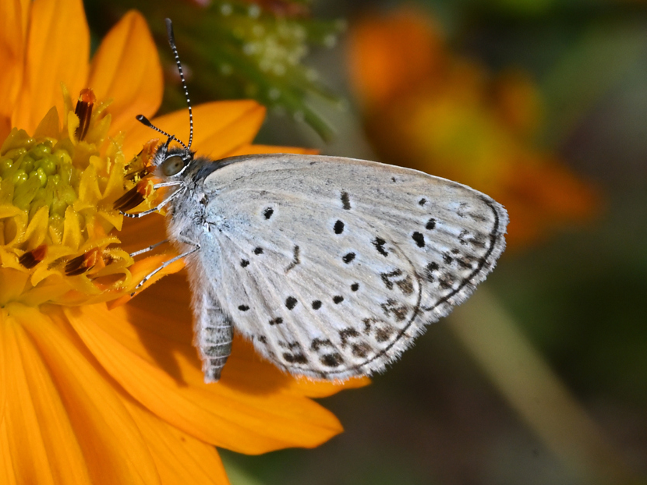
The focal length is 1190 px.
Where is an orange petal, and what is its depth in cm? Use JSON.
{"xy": [181, 384], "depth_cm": 4.8}
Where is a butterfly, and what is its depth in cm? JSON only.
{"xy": [319, 253], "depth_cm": 5.1}
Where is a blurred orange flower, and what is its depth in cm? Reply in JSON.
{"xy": [461, 122], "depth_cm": 8.5}
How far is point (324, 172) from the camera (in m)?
0.050
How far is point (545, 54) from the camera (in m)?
0.097
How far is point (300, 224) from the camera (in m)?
0.051
